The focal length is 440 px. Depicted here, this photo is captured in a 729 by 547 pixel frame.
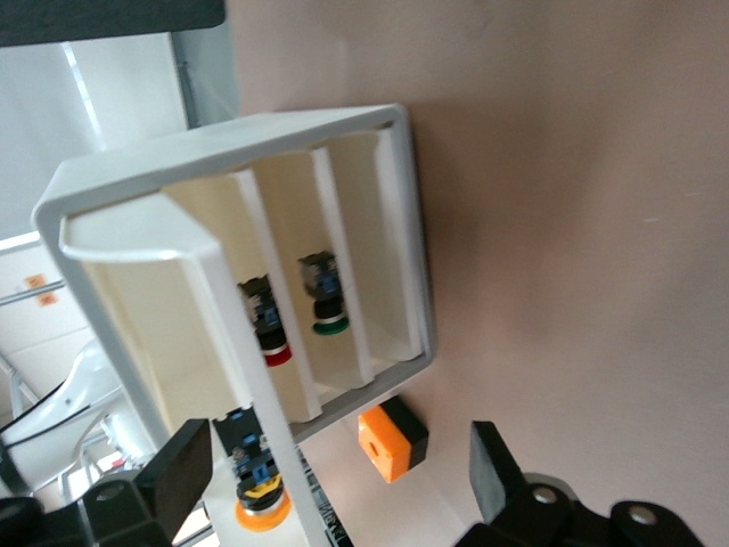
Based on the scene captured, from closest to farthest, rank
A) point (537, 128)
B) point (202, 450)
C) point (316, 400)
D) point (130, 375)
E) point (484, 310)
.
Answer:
point (202, 450)
point (537, 128)
point (130, 375)
point (484, 310)
point (316, 400)

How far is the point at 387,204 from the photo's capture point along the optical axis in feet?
1.416

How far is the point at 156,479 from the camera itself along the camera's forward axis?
11.5 cm

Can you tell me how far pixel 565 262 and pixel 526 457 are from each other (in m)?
0.218

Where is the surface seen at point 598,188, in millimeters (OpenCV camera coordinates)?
(141, -55, 268)

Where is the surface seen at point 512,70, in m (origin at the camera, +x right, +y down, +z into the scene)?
(0.095, -0.138, 0.290)

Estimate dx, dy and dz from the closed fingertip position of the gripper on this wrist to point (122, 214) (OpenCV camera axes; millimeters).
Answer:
(-133, -99, 92)

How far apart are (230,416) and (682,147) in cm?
28.8

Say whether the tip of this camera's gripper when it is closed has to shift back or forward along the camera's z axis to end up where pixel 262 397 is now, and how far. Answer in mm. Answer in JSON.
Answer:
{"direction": "forward", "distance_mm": 36}

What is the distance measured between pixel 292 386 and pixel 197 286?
0.245m

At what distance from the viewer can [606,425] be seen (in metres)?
0.326

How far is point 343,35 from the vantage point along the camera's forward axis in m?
0.438

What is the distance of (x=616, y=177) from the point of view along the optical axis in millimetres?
256

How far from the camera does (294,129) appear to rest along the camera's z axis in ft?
1.157

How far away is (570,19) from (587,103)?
47 mm

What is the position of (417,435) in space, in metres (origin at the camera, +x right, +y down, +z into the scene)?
(0.065, 0.208, 0.581)

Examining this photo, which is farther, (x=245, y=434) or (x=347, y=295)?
(x=347, y=295)

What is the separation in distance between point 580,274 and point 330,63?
13.55 inches

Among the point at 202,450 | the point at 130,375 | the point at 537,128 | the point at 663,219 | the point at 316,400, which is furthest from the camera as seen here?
the point at 316,400

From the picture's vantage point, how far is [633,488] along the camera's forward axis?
0.325m

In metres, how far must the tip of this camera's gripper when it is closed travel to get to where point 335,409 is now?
0.289

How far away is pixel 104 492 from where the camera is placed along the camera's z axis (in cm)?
10.4

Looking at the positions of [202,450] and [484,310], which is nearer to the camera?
[202,450]

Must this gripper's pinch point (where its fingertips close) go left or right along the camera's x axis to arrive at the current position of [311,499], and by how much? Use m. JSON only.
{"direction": "left", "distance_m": 0.020}

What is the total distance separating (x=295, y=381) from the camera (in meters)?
0.416

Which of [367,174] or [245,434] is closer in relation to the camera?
[245,434]

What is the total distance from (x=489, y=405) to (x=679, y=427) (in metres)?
0.189
